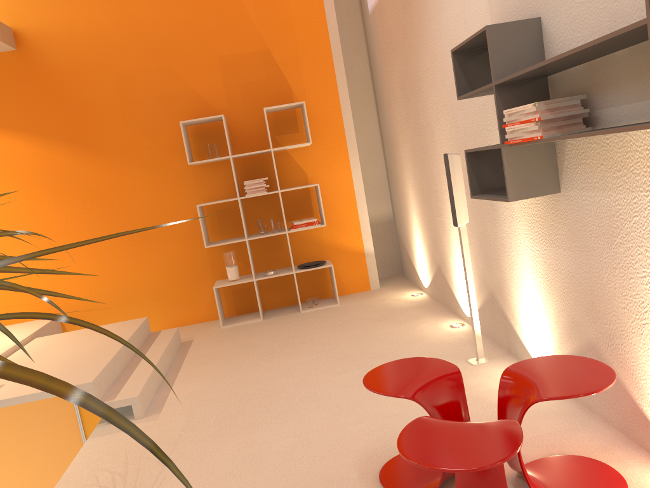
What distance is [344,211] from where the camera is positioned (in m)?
5.87

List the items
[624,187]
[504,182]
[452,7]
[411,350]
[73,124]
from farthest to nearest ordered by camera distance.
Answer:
[73,124] → [411,350] → [452,7] → [504,182] → [624,187]

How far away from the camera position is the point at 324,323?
501cm

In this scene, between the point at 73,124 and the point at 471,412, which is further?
the point at 73,124

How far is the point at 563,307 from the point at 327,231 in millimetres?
3331

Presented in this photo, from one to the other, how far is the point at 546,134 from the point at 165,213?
4281 millimetres

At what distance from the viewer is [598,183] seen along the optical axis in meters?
2.29

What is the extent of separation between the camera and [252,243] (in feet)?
19.1

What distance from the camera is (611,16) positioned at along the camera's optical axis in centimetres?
203

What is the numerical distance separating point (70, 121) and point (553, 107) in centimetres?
476

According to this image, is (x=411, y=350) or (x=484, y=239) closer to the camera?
(x=484, y=239)

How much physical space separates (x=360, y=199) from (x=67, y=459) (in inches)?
151

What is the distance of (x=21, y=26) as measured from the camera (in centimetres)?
534

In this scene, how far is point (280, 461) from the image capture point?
8.96ft

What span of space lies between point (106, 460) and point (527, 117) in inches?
108

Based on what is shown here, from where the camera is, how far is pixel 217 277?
229 inches

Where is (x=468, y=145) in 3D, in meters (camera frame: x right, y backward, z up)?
(0.93, -3.64, 0.64)

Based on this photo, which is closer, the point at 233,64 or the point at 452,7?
the point at 452,7

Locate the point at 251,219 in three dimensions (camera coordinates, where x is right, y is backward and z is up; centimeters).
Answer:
(-75, -578, 25)

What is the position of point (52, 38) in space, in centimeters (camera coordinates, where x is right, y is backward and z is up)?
(-261, -538, 196)

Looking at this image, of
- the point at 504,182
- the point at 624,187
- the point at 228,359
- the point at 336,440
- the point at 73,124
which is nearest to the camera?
the point at 624,187

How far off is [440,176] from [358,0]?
9.21 ft

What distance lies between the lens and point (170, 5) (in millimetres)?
5461
